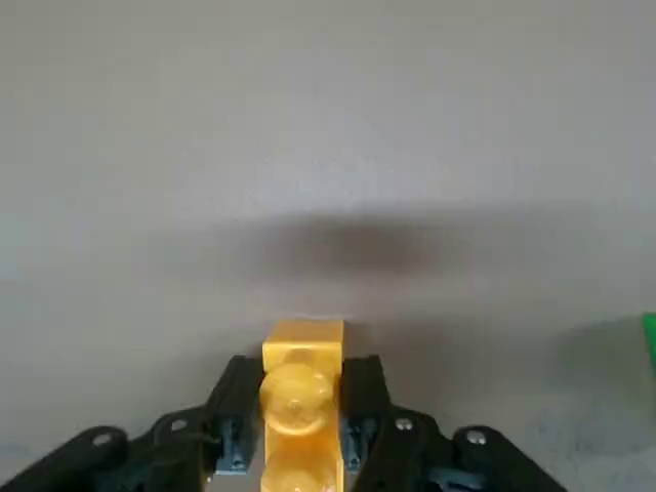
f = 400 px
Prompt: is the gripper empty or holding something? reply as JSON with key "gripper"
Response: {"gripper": "holding something"}

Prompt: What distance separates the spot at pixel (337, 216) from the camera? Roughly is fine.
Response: Roughly 182 mm.

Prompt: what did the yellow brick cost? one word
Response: Unknown

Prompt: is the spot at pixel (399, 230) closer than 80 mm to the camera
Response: No

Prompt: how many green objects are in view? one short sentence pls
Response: There is one green object, partly in view.

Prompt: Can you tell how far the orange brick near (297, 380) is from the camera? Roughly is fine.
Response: The orange brick near (297, 380) sits about 125 mm away.

